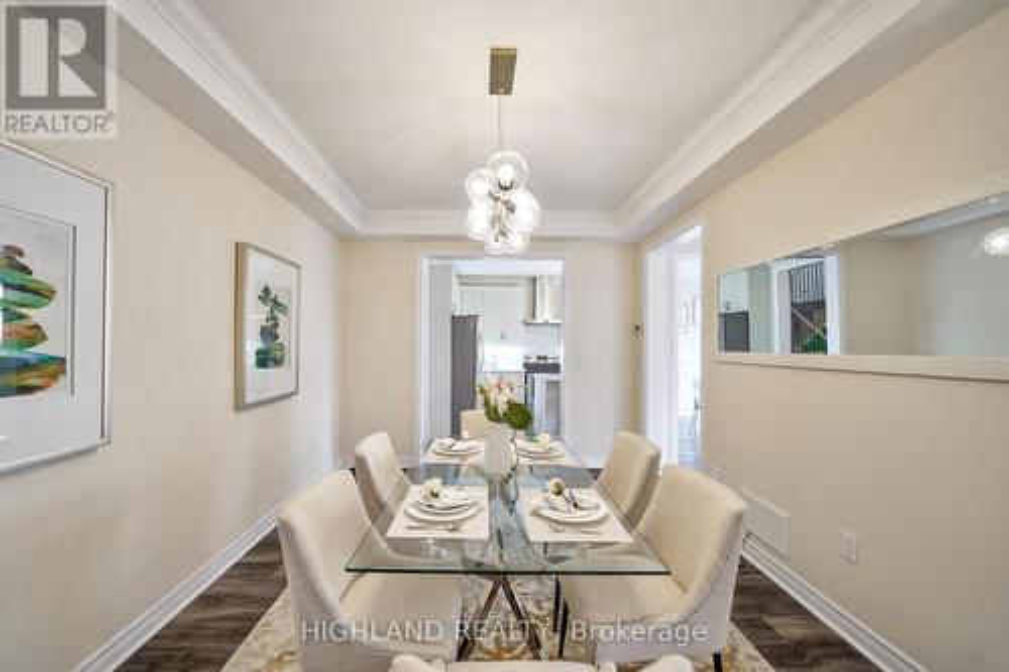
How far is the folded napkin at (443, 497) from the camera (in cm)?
181.3
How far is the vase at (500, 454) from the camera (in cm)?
216.4
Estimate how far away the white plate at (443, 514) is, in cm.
169.7
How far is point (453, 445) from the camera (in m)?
2.928
